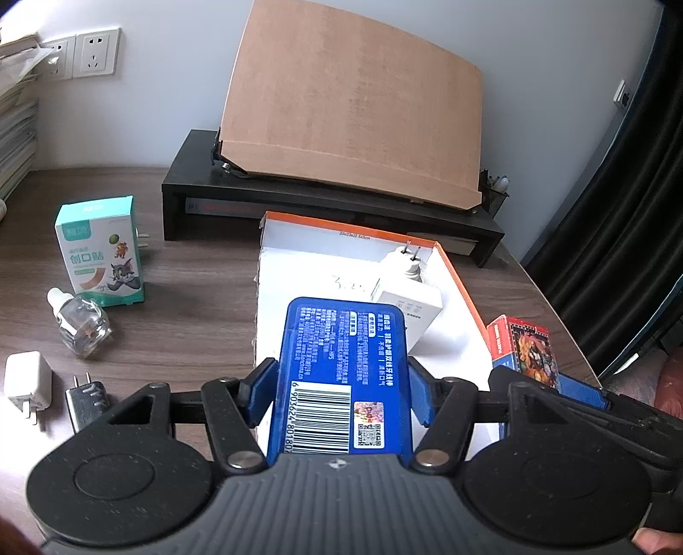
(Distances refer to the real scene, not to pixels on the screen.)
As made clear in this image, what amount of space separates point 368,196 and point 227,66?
12.32 inches

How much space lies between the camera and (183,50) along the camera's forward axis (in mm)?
339

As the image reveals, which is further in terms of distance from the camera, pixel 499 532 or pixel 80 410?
pixel 80 410

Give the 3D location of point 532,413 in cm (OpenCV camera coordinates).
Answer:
(6.2, 3.9, 8.2)

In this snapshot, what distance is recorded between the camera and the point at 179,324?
27.0 centimetres

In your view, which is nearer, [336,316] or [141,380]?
[336,316]

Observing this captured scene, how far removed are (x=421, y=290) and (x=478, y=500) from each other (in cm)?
24.0

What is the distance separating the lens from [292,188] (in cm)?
35.0

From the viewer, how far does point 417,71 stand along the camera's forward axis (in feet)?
1.264

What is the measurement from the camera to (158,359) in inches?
9.35

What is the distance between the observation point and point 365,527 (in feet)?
0.137

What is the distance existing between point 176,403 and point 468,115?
541mm

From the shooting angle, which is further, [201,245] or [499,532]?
[201,245]

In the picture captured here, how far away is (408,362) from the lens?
138mm

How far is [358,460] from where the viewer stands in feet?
0.198

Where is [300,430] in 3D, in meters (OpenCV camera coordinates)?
(-0.015, 0.053, 0.112)

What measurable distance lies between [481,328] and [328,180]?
0.804 ft

